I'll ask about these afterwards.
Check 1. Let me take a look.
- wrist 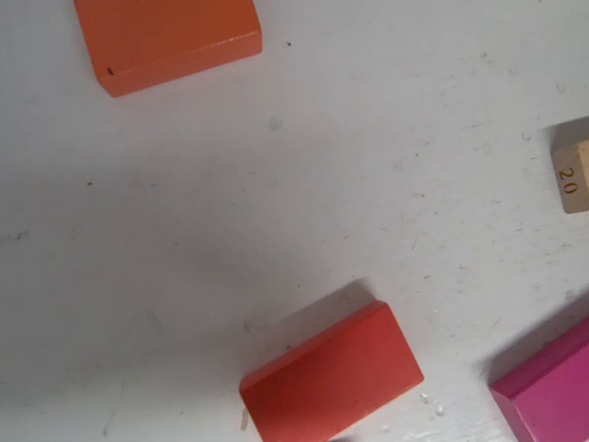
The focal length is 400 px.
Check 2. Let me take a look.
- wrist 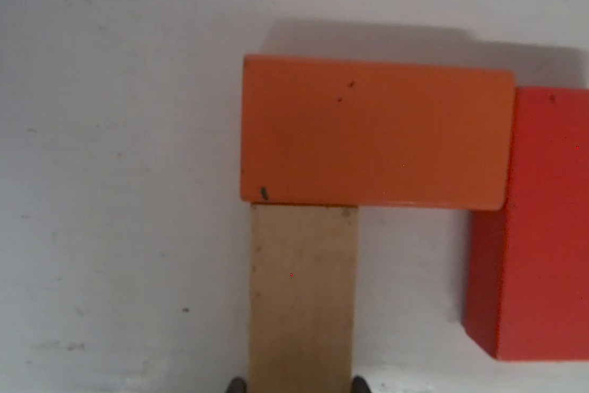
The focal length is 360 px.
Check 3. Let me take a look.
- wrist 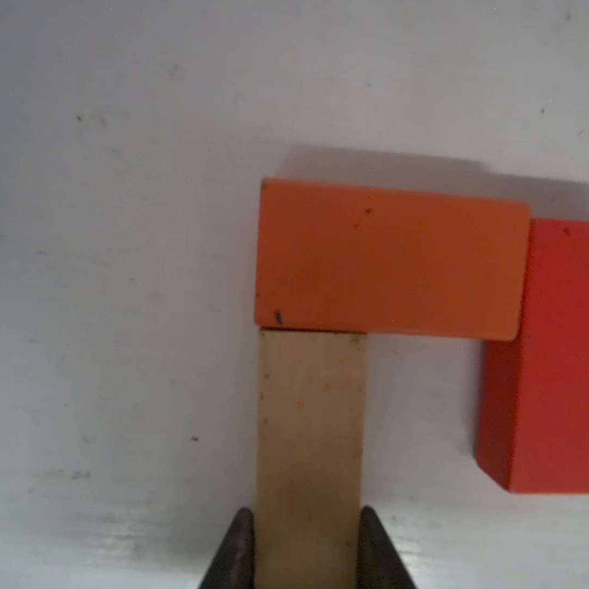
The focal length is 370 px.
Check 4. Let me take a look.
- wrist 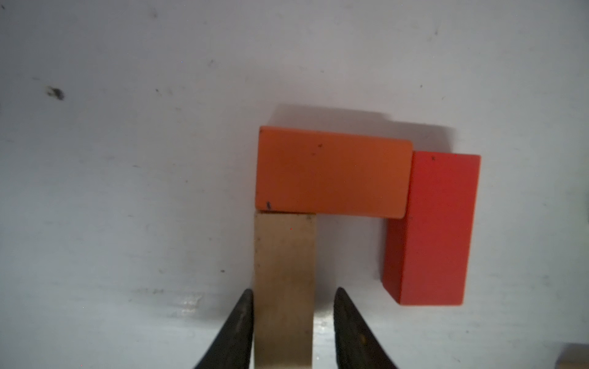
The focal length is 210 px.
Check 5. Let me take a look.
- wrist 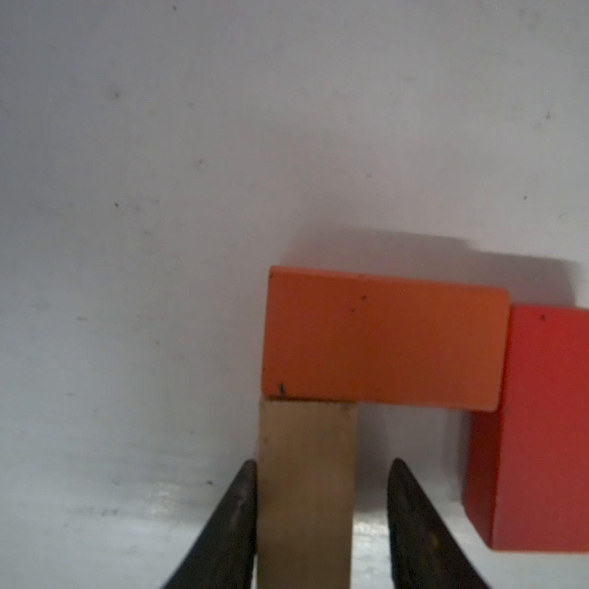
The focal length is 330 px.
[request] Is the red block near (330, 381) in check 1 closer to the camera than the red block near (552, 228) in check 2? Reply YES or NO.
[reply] NO.
